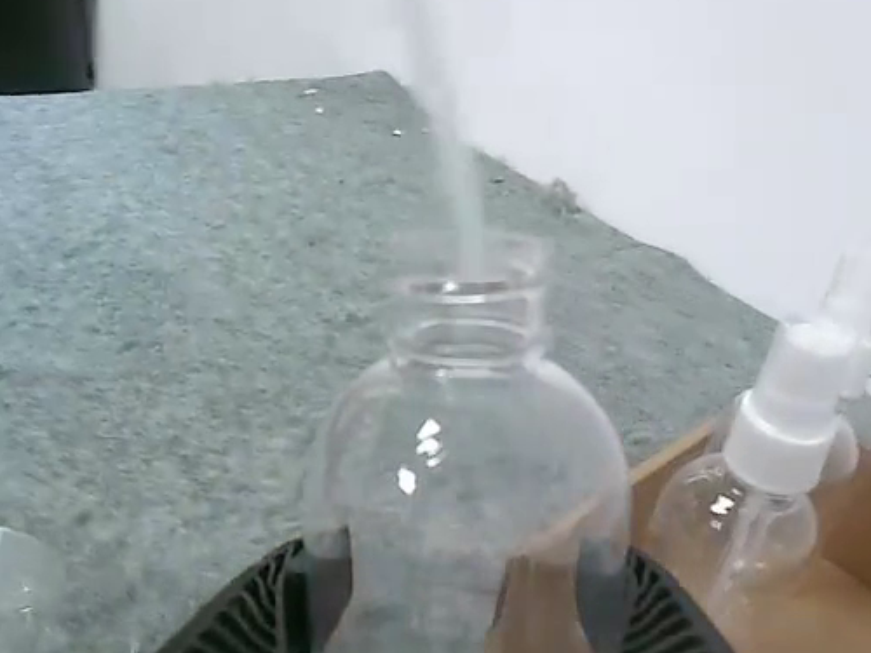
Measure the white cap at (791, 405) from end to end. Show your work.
Actual size ≈ 4.5 cm
Edge pixels: (761, 490), (823, 319)
Apparent size = √((823 − 761)² + (490 − 319)²) = 182 px
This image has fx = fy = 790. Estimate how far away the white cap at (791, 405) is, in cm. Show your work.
Depth = focal length × actual size / apparent size = 790 × 4.5 / 182 = 19.5 cm
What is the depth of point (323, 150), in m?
0.524
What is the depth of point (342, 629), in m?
0.122
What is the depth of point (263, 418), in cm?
32.5
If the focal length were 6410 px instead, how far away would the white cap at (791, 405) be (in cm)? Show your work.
Depth = focal length × actual size / apparent size = 6410 × 4.5 / 182 = 158.5 cm
